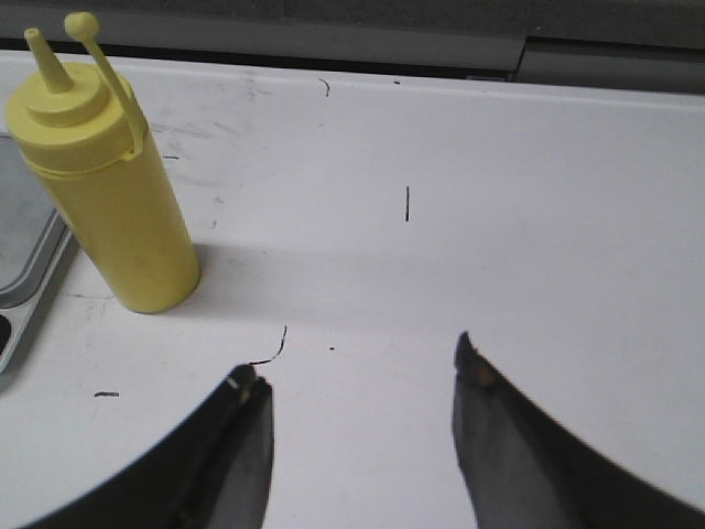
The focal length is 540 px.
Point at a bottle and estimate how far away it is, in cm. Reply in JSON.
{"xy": [77, 121], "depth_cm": 25.8}
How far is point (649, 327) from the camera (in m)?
0.386
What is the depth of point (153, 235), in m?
0.324
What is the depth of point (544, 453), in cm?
7.6
